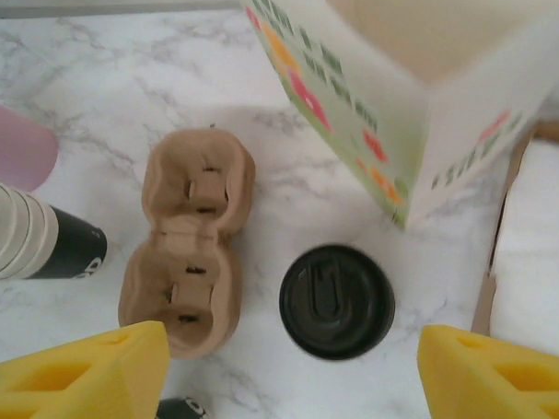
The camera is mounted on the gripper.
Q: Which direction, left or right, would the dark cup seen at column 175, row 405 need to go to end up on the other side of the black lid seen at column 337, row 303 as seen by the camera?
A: right
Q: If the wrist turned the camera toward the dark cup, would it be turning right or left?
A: left
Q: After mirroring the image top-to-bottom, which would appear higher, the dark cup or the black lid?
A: the dark cup
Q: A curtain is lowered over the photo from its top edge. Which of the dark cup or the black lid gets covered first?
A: the black lid
